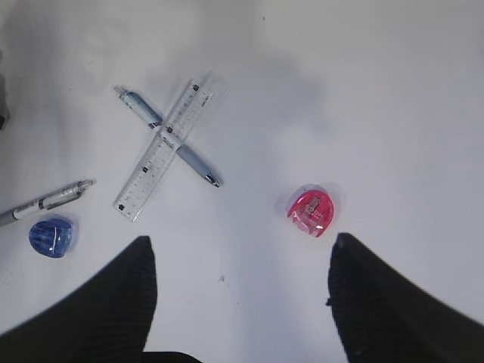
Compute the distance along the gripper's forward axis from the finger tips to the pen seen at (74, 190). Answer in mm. About 253 mm.
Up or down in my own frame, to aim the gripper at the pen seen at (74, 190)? Down.
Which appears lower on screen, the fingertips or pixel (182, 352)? Pixel (182, 352).
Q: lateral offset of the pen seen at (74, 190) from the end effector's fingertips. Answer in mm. Left: 170 mm.
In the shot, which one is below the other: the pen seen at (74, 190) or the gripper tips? The gripper tips.
